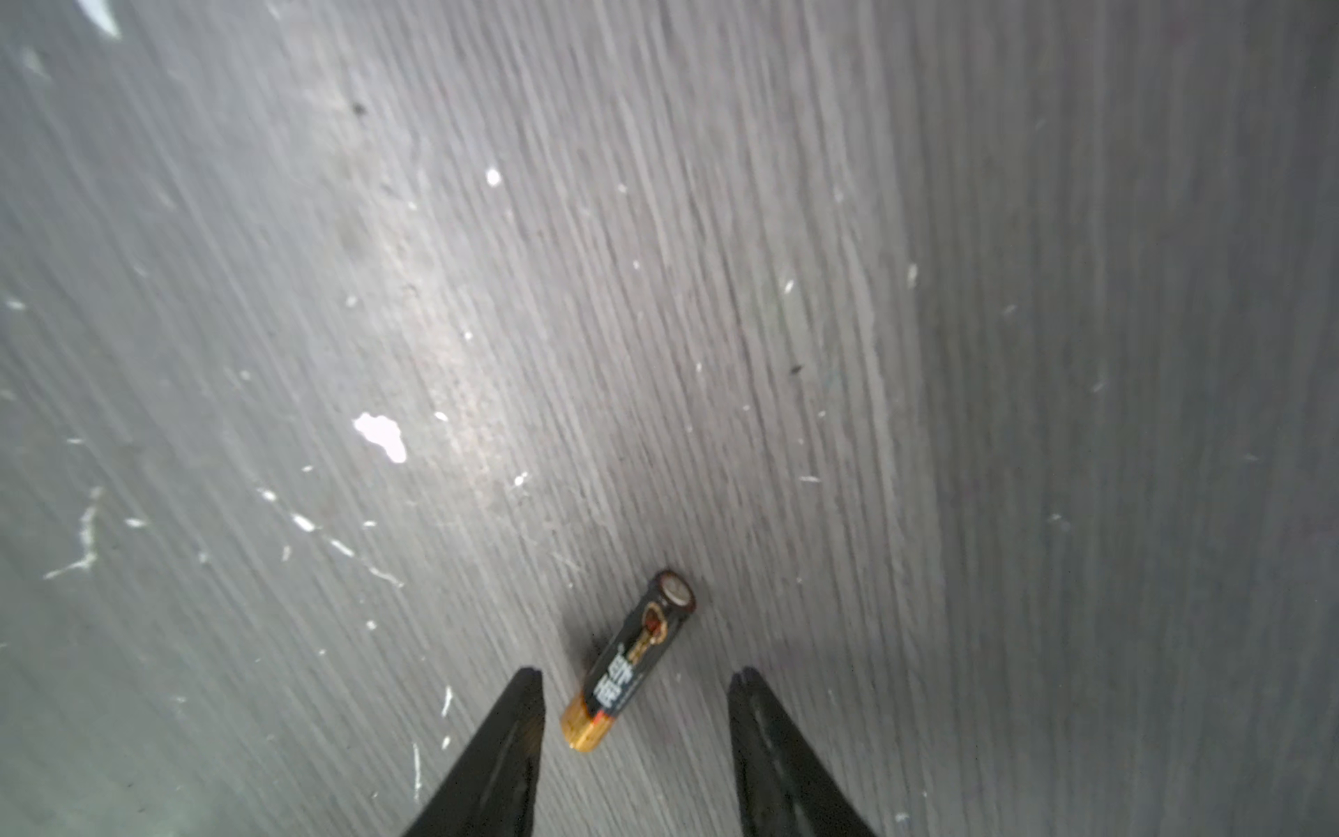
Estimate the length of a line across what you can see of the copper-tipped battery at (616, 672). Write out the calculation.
Real size ≈ 4.4 cm
Endpoints: (568, 741), (683, 579)
Apparent size = sqrt((683 - 568)^2 + (741 - 579)^2) = 199 px
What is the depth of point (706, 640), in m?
0.103
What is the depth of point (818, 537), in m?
0.093
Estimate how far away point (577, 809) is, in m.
0.125
